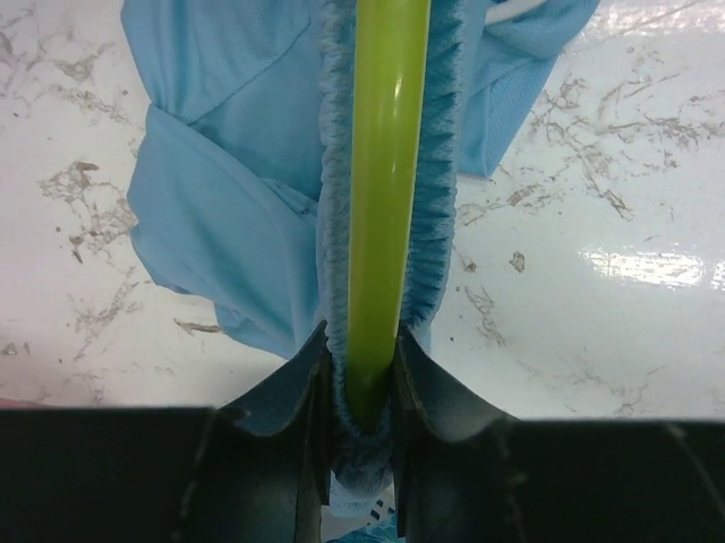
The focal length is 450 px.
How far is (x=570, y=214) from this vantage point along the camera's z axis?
22.2 cm

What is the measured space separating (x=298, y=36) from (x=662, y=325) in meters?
0.230

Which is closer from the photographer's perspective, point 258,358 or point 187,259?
point 187,259

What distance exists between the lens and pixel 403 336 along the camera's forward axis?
0.395 ft

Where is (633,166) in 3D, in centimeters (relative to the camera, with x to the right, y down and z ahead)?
(12.5, -5.0, 20.8)

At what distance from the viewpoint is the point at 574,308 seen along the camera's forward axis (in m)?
0.233

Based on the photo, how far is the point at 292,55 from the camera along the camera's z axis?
21.7 cm

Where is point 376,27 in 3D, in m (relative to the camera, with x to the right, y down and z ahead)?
(0.001, -0.046, 0.083)

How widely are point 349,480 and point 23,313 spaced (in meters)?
0.383

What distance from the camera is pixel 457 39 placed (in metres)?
0.107

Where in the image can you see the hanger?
(387, 170)

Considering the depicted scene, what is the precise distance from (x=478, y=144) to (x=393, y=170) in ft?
0.467

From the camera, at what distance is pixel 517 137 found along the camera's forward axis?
0.220 m

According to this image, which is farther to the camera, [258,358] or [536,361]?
[258,358]

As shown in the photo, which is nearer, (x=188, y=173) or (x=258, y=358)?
(x=188, y=173)

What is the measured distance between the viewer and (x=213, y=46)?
221 millimetres

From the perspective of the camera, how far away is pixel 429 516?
56 millimetres

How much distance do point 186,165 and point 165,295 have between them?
11.4 centimetres
